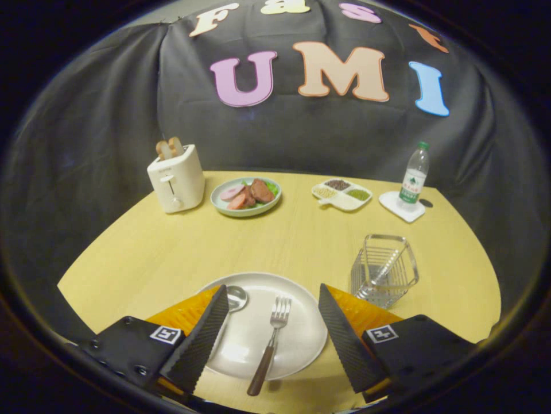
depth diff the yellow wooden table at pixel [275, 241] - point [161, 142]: -8 cm
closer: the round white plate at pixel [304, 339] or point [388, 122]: The round white plate at pixel [304, 339]
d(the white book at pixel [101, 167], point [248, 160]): Not in view
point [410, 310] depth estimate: 21 cm
